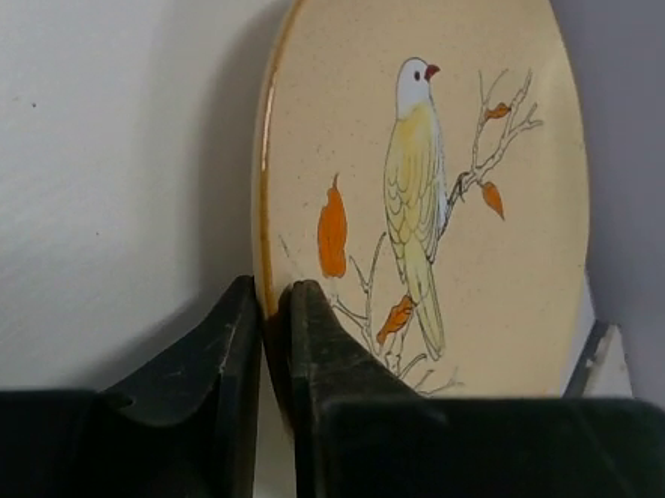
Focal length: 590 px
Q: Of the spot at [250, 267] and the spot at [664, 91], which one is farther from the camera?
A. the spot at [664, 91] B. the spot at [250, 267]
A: A
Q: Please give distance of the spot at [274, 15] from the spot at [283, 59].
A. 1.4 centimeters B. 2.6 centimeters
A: B
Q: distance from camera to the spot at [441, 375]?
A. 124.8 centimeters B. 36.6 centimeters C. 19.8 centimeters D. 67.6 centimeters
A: C
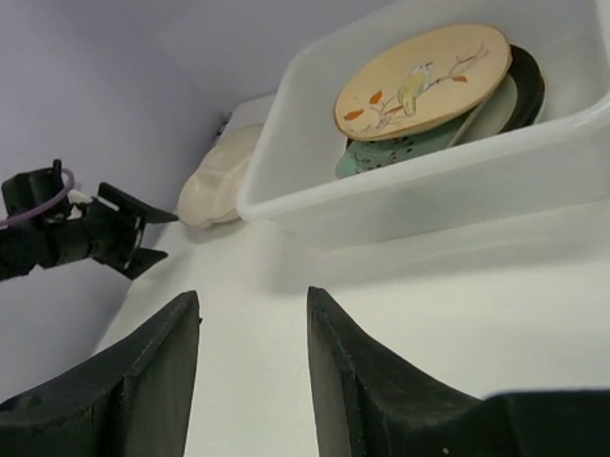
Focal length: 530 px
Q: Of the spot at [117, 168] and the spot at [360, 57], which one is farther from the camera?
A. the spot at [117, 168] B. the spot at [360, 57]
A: A
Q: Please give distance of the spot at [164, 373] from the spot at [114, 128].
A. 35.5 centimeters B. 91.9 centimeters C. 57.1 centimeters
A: B
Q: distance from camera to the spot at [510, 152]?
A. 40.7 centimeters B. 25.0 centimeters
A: A
